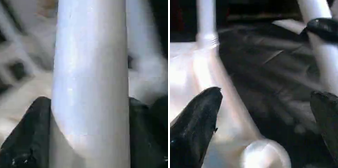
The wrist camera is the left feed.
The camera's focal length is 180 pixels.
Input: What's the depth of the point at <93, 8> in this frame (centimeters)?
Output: 8.7 centimeters.
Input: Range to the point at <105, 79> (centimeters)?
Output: 7.9 centimeters.
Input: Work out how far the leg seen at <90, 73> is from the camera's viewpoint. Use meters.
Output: 0.078 meters.
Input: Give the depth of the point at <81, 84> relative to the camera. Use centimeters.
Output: 7.8 centimeters.
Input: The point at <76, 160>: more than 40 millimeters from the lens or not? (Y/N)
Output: Y.
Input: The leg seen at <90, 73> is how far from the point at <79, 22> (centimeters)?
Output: 2.6 centimeters.
